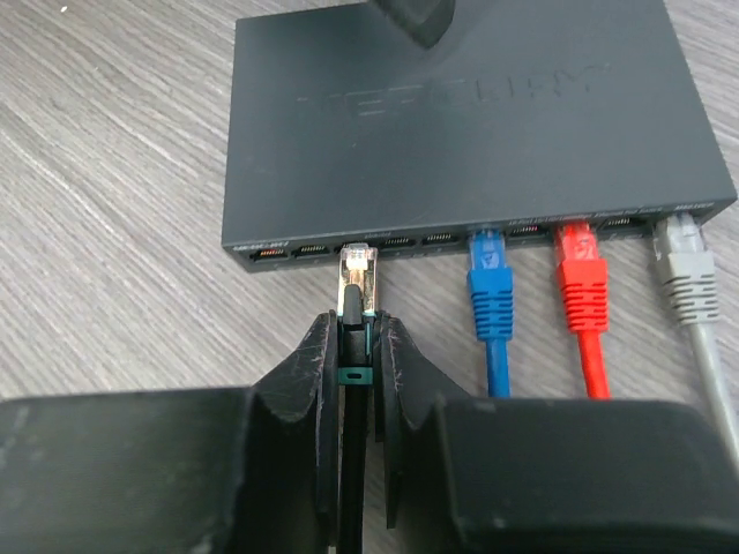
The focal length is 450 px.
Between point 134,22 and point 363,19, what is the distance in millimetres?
124

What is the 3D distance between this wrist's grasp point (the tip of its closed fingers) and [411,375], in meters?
0.057

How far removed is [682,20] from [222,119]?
0.651 feet

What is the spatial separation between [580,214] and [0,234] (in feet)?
0.719

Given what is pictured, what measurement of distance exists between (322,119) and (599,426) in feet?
0.471

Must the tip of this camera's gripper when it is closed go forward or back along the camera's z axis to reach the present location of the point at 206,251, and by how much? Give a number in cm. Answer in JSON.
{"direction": "forward", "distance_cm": 2.1}

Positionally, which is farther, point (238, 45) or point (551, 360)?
point (238, 45)

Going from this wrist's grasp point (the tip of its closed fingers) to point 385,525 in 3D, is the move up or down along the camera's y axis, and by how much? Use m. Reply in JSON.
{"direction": "down", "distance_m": 0.056}

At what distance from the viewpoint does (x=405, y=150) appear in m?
0.149

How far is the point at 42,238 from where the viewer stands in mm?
180

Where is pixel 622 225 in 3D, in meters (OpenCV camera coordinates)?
(0.084, -0.017, 0.149)

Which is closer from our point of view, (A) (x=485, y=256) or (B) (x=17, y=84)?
(A) (x=485, y=256)

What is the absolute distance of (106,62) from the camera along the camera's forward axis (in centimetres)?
21.0

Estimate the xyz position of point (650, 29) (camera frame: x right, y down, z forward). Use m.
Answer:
(0.098, -0.087, 0.157)

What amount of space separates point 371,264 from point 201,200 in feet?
0.268

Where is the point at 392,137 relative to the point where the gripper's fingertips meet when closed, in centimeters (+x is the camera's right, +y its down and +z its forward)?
(1.0, -6.4, 0.2)

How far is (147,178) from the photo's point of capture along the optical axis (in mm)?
185

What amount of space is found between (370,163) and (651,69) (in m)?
0.101

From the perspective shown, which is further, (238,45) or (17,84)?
(17,84)

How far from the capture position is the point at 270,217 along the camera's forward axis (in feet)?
0.474

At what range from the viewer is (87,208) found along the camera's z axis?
7.20 inches

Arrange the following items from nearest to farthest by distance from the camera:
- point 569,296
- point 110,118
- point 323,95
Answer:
point 569,296, point 323,95, point 110,118

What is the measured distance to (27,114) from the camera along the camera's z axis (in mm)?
204

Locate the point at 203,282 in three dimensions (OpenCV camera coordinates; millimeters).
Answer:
(-62, 2, 166)

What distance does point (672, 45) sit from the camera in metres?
0.153

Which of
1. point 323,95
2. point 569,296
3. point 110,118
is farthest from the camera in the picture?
point 110,118

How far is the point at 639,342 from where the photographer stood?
0.475ft
